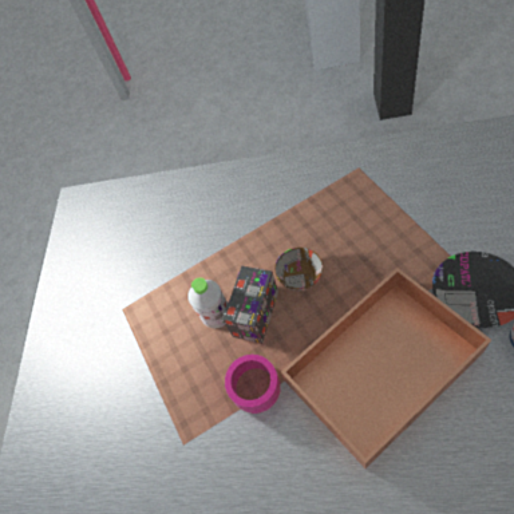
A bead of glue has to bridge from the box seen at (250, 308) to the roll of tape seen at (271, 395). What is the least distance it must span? Approx. 4.0 cm.
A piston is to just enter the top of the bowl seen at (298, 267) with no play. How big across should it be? Approx. 9.6 cm.
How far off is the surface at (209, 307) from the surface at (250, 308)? Approx. 8.2 cm.
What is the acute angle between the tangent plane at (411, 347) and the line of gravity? Approx. 90 degrees.
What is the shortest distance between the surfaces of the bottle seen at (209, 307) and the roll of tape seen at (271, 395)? Approx. 10.1 cm.
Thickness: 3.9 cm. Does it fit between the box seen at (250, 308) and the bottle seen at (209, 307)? Nope.
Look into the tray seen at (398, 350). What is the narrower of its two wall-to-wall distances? Approx. 19.4 cm.
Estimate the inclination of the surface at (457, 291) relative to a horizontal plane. Approx. 0 degrees.
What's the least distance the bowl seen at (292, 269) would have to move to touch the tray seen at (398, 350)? Approx. 9.9 cm.
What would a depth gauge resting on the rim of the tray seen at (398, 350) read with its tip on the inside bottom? Approx. 5.7 cm.
